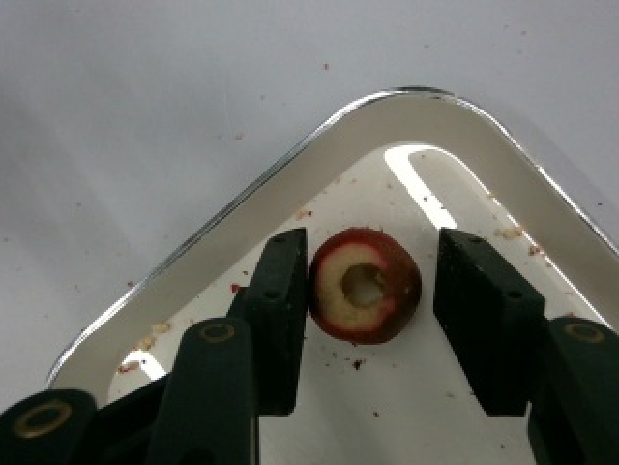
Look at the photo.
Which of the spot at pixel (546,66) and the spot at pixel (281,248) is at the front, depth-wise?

the spot at pixel (281,248)

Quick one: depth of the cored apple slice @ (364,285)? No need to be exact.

around 0.10 meters

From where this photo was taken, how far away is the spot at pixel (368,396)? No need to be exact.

around 0.11 meters

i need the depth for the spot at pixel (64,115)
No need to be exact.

around 0.15 meters

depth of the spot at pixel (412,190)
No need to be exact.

around 0.12 meters

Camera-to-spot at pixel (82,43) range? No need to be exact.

around 0.15 meters

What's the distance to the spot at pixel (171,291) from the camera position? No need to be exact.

around 0.12 meters

